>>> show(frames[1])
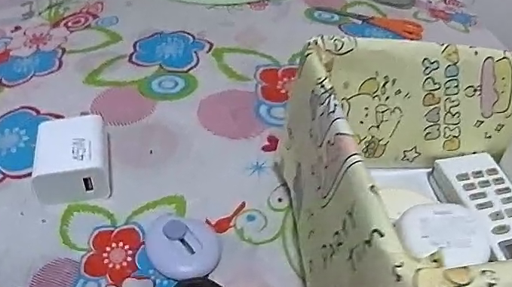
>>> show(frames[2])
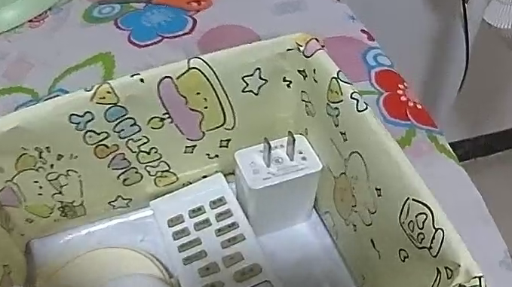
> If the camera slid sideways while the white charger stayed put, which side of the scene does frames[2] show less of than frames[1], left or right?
Right.
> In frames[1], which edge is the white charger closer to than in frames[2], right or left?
Left.
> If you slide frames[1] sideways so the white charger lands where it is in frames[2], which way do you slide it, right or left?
Right.
